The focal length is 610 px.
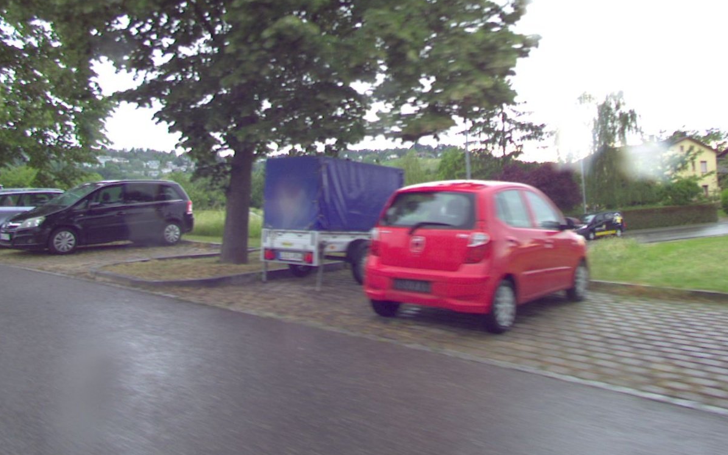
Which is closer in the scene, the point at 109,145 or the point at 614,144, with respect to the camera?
the point at 109,145

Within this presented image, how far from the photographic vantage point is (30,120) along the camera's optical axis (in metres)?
19.3

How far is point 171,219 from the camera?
601 inches

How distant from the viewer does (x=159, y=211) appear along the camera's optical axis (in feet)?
48.9

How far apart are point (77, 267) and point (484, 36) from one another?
27.7ft

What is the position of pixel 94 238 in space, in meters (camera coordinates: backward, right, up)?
(-13.66, -6.09, -0.24)

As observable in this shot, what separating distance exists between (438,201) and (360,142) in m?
1.78

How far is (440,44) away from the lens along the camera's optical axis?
8.14 m

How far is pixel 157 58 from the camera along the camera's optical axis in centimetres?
903

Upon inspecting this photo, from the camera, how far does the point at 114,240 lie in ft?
46.1

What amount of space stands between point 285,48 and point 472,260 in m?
3.20

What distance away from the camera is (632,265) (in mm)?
11451

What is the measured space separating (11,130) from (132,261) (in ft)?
24.4

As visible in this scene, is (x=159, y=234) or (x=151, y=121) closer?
(x=151, y=121)

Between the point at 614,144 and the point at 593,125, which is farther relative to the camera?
the point at 593,125

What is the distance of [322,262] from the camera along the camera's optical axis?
8.67 meters

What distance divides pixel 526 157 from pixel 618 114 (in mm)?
8820

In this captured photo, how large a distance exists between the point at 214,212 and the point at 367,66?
13053 millimetres

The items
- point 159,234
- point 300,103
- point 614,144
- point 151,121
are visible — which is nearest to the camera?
point 300,103

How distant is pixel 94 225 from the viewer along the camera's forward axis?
13579mm

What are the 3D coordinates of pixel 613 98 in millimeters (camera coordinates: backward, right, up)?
(-49520, 20458, 10323)

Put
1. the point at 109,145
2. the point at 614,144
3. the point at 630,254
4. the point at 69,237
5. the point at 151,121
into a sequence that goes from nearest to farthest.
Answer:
the point at 151,121, the point at 630,254, the point at 69,237, the point at 109,145, the point at 614,144

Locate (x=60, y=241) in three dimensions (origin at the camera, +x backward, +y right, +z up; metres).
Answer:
(-13.09, -6.57, -0.29)
